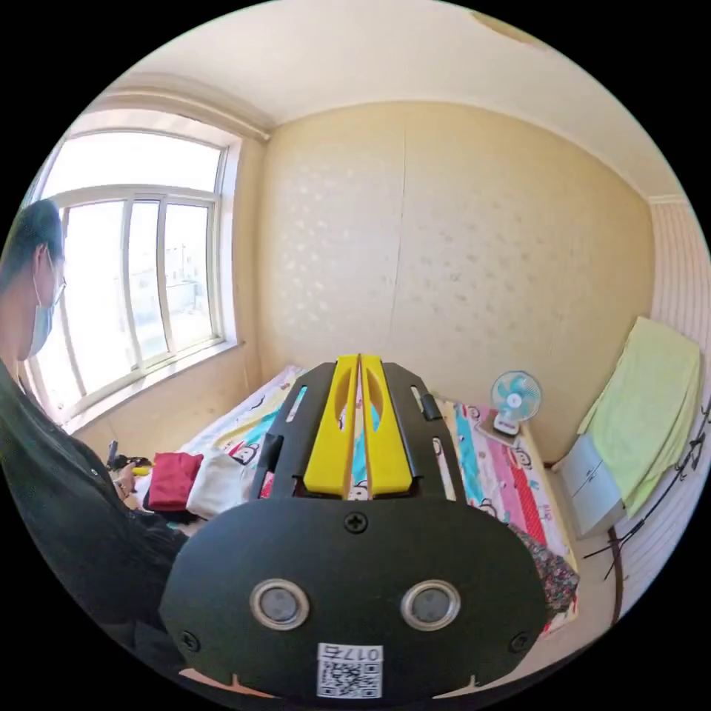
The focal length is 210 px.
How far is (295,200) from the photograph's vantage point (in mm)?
1545

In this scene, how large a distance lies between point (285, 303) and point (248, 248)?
2.529ft

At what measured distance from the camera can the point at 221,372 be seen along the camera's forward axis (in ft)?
5.972

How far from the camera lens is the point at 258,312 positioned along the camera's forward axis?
2122mm

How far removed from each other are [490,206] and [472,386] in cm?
142.8

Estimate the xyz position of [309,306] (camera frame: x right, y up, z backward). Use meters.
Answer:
(-0.423, 0.528, -1.885)

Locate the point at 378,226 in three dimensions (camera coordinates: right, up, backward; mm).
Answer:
(190, 1055, -1409)

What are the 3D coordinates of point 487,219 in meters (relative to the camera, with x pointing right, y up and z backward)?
(0.950, 1.016, -1.092)

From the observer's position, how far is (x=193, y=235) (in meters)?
1.476

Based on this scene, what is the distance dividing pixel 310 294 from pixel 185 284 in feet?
4.225

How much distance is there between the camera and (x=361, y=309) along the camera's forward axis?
1.721 m

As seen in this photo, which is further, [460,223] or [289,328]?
[289,328]

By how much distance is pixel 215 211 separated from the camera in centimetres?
153.2

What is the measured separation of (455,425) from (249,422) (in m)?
1.535

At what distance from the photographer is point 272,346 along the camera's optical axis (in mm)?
2232

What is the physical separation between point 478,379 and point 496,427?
423mm

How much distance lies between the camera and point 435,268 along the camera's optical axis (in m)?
1.384

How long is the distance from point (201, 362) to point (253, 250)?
1.255 meters

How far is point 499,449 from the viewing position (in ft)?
3.948

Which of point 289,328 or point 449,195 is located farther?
point 289,328
